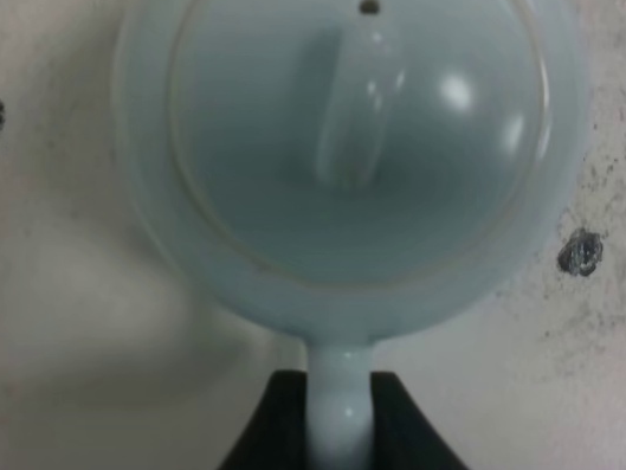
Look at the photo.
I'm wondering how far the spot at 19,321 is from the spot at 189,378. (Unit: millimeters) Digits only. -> 42
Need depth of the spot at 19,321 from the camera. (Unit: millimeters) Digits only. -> 170
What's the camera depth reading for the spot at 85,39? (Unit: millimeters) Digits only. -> 176
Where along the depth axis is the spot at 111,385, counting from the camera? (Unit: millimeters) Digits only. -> 169
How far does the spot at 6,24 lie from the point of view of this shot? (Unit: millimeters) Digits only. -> 176
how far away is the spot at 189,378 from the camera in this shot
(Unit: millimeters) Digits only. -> 169
